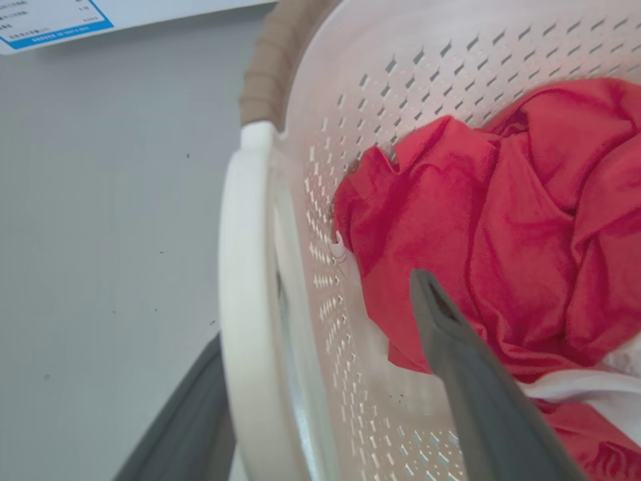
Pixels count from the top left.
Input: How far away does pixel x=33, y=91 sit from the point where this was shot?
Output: The camera is 24.1 cm from pixel x=33, y=91.
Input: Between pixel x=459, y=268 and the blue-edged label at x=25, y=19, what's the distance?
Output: Just about 30.4 cm.
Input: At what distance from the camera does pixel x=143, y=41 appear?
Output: The camera is 23.8 cm from pixel x=143, y=41.
